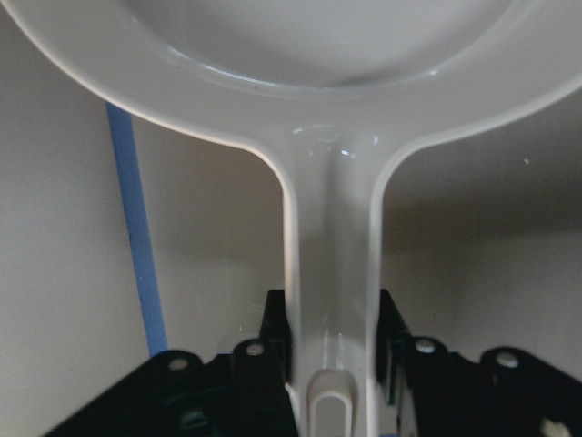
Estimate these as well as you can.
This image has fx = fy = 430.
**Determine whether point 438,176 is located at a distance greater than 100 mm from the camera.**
Yes

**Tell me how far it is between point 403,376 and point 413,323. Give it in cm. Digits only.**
11.0

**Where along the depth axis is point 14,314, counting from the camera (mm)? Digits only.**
202

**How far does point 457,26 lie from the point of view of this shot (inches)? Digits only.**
6.4

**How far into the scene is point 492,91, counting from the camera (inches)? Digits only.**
5.6

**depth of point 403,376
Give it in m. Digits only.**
0.102

